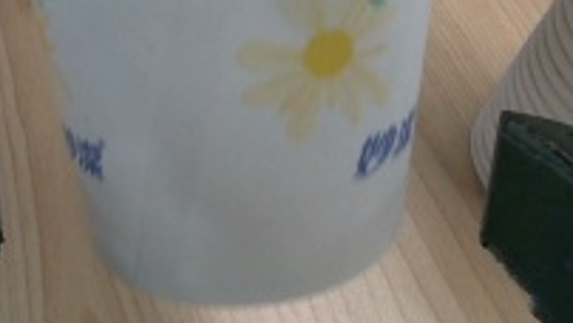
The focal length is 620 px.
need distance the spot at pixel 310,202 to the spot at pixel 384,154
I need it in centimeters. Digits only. 1.2
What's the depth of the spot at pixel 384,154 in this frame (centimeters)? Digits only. 8.7
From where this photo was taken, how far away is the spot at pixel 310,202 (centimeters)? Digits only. 8.4
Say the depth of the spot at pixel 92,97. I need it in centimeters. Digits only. 7.8
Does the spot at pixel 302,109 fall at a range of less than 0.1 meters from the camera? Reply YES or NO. YES
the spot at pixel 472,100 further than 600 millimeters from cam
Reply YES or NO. NO
